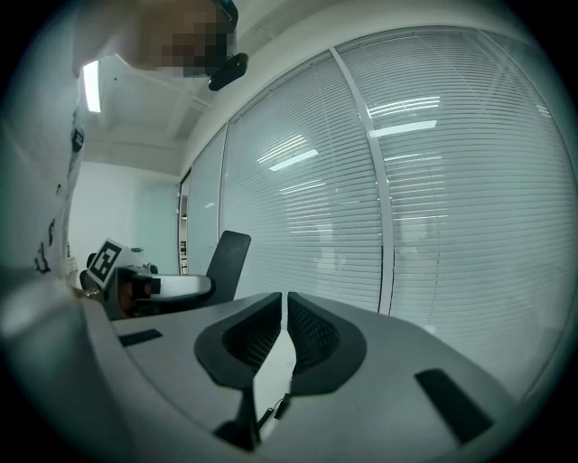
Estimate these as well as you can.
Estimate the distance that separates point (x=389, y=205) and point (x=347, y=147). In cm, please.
Just about 28.9 cm.

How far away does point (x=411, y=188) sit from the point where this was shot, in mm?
Close to 348 mm.

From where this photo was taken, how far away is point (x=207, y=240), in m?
Around 1.155 m.

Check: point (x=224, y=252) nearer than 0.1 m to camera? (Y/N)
N

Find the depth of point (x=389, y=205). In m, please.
I'd say 0.365 m.

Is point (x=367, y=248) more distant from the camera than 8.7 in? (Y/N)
Y

